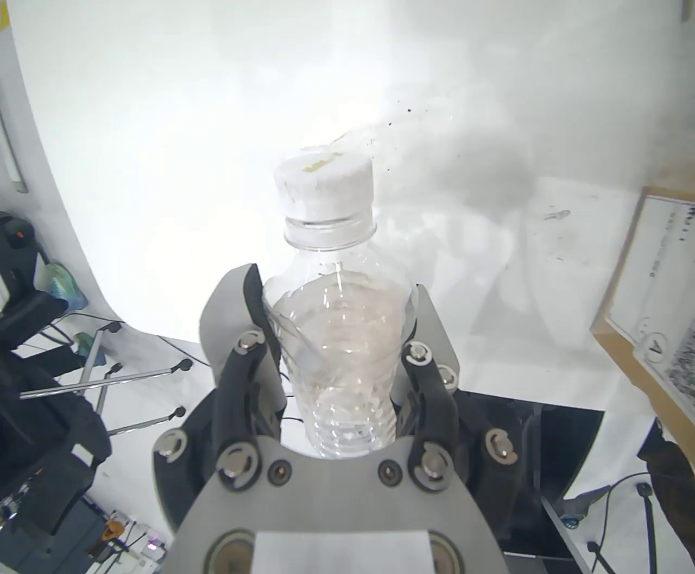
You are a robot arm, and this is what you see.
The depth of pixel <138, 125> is 189 millimetres.
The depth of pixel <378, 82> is 139 millimetres.
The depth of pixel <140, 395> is 1676 millimetres.
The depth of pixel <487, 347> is 194 millimetres.
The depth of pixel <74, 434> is 982 millimetres.
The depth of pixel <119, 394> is 1773 millimetres.
